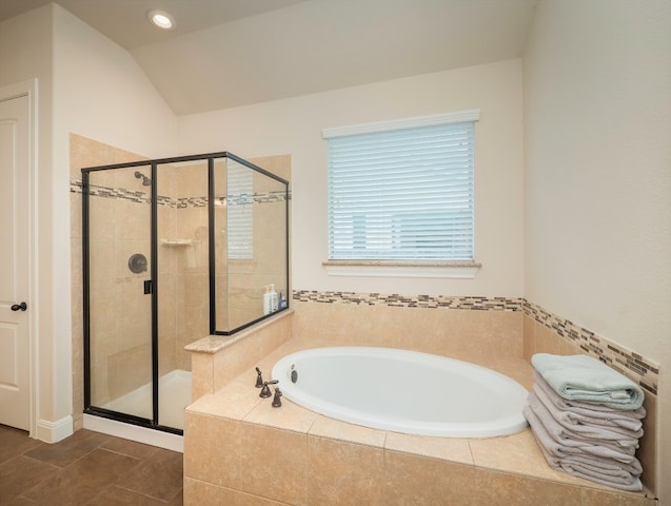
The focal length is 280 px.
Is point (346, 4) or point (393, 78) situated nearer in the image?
point (346, 4)

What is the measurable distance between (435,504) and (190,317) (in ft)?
6.70

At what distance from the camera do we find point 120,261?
217cm

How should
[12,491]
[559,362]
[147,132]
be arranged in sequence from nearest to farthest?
[559,362]
[12,491]
[147,132]

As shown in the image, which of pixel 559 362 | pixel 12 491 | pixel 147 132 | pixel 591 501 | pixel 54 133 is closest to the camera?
pixel 591 501

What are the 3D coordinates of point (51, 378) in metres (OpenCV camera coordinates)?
(-1.84, 0.82, 1.82)

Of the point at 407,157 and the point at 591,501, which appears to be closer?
the point at 591,501

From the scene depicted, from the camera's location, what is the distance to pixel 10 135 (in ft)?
6.26

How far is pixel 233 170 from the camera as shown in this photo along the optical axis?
1.79 metres

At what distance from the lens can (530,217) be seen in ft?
5.93

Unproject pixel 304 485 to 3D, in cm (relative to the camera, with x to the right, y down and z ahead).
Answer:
(-12, 93, 112)

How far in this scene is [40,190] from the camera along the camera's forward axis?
1847 millimetres

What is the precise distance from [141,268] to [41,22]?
1.70 metres

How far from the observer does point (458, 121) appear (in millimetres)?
1996

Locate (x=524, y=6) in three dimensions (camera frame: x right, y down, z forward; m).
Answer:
(1.12, -1.47, 1.67)

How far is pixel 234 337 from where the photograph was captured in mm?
1661

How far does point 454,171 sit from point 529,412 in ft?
5.01

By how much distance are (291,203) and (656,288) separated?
83.2 inches

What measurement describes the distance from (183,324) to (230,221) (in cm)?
111

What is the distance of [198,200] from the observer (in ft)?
6.68

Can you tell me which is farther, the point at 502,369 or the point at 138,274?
the point at 138,274

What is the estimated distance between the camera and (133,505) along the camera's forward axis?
1379 mm

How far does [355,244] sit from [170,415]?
5.84 ft
